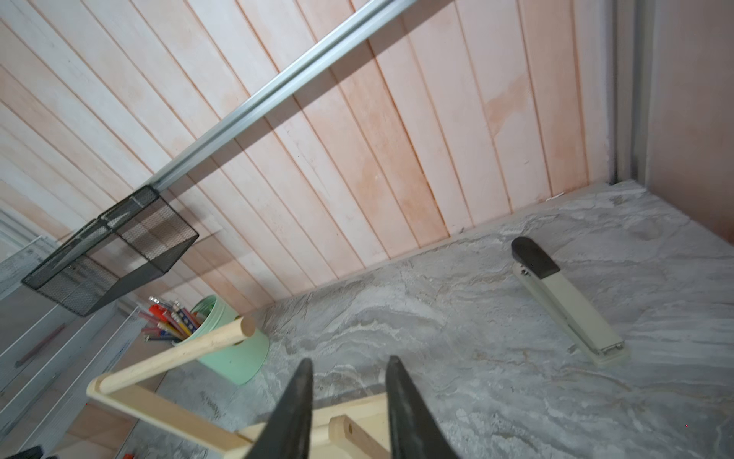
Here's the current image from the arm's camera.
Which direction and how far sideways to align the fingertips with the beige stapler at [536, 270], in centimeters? 23.0 centimeters right
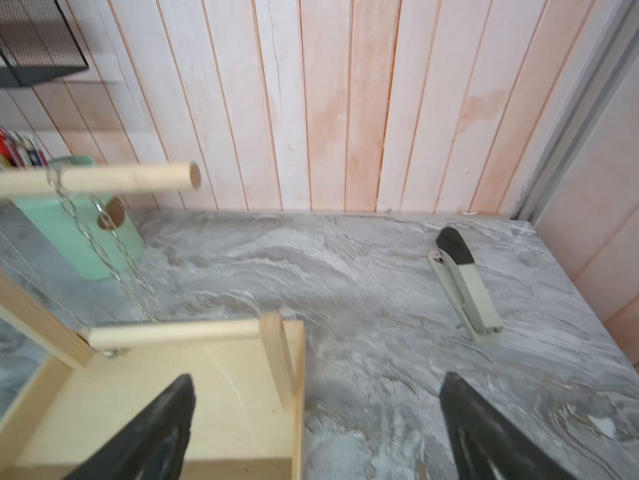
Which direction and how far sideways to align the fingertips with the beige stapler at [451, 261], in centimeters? 18.7 centimeters right
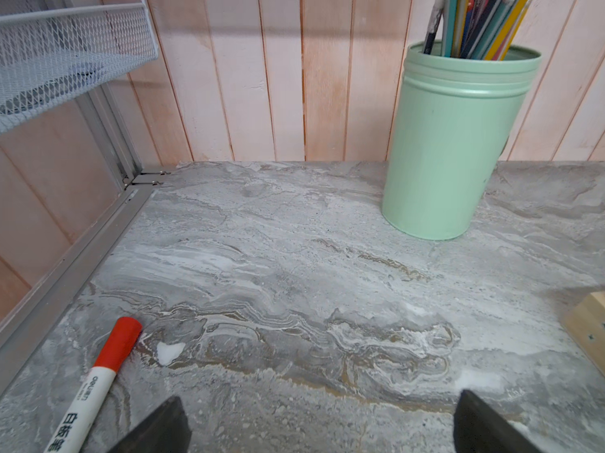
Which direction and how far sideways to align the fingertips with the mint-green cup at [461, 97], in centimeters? 10.6 centimeters right
